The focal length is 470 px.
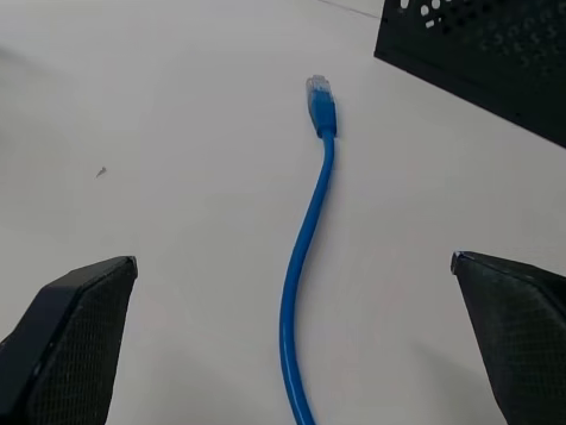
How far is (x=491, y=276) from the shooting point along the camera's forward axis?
9.1 cm

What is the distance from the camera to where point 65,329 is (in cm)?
6.5

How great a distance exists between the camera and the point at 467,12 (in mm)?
234

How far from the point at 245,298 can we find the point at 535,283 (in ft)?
0.31

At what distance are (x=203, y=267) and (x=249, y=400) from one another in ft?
0.17

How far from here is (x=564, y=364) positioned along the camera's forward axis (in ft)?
0.23

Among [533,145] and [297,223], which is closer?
[297,223]

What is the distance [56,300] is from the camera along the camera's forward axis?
7.1 cm

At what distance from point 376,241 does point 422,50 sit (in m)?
0.14

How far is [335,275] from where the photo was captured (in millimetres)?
163

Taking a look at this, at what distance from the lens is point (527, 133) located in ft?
0.79

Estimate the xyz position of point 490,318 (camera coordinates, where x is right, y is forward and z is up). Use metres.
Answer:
(0.039, 0.091, -0.020)

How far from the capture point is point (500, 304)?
0.288 ft

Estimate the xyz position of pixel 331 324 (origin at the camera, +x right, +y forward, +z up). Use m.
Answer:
(0.015, 0.149, -0.036)

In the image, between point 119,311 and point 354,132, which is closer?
point 119,311

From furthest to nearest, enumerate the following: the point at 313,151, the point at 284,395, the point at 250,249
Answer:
the point at 313,151 → the point at 250,249 → the point at 284,395

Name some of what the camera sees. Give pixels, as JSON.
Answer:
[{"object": "small clear-blue plug", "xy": [320, 102]}]

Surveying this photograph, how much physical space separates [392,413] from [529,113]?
0.565 ft
